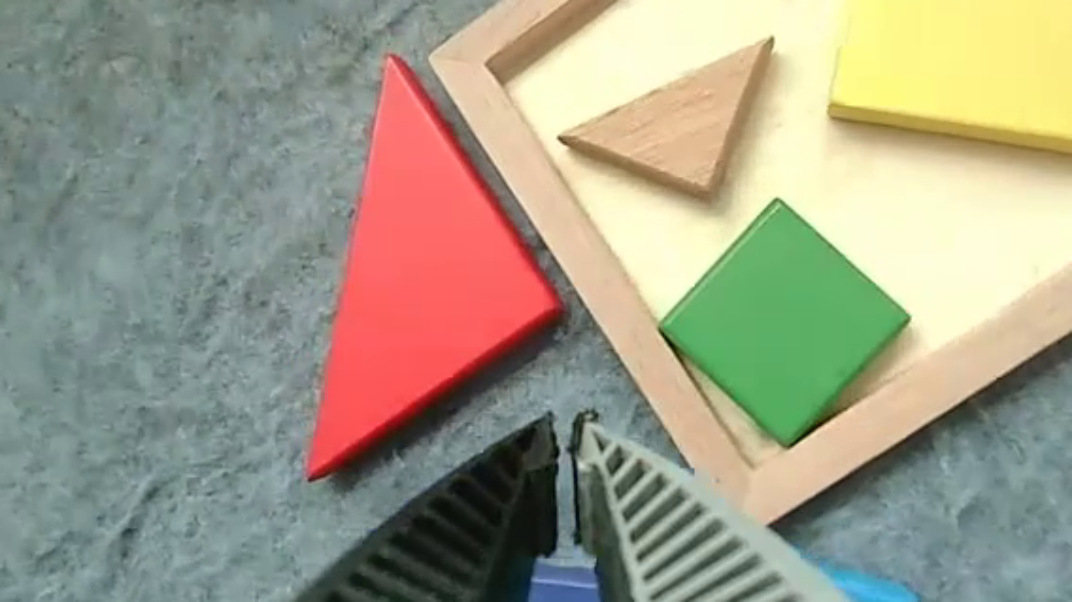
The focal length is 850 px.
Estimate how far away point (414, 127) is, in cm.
18.7
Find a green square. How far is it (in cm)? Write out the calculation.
Pixel: (782, 321)
Edge pixels: (722, 389), (844, 257)
Apparent size = sqrt((844 - 722)**2 + (389 - 257)**2) = 180 px
Physical size ~ 3.5 cm
Distance = focal length * physical size / apparent size = 850 * 3.5 / 180 = 16.5 cm
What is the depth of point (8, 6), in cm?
22.0
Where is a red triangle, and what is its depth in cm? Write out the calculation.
Pixel: (442, 289)
Edge pixels: (346, 266), (559, 308)
Apparent size = sqrt((559 - 346)**2 + (308 - 266)**2) = 217 px
Physical size ~ 4.9 cm
Distance = focal length * physical size / apparent size = 850 * 4.9 / 217 = 19.2 cm
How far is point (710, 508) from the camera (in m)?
0.104
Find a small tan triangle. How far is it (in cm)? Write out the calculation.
Pixel: (672, 133)
Edge pixels: (665, 86), (713, 189)
Apparent size = sqrt((713 - 665)**2 + (189 - 86)**2) = 114 px
Physical size ~ 2.4 cm
Distance = focal length * physical size / apparent size = 850 * 2.4 / 114 = 17.9 cm
